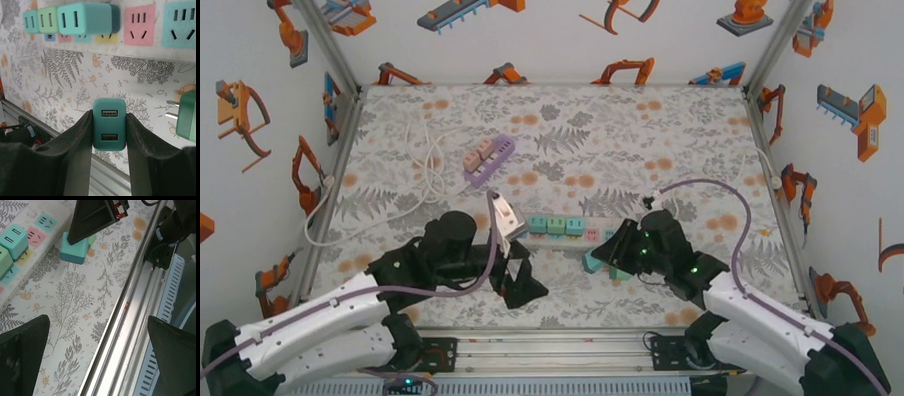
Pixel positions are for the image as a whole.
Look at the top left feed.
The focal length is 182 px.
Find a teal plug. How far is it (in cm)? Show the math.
Pixel: (109, 131)
Endpoints: (109, 98), (109, 151)
Size in pixels = 151 − 98 = 53 px
Actual size ≈ 4.1 cm
Distance = focal length × actual size / size in pixels = 182 × 4.1 / 53 = 14.1 cm
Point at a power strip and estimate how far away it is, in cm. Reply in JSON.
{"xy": [148, 52], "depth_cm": 16.2}
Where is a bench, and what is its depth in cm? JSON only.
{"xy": [102, 89], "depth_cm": 26.5}
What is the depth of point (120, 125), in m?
0.137
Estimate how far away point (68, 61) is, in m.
0.311
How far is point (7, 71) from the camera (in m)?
0.576
